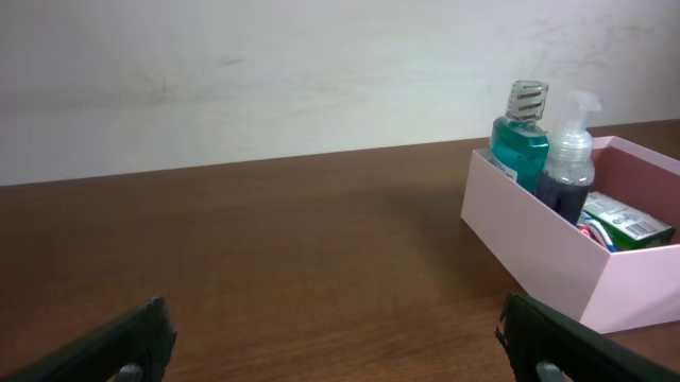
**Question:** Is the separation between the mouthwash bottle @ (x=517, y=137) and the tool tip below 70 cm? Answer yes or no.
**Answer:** Yes

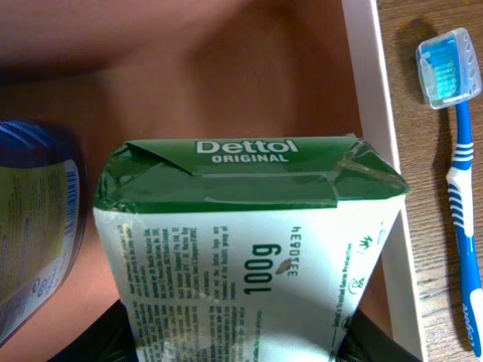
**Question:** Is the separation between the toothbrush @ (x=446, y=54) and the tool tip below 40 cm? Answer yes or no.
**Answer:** Yes

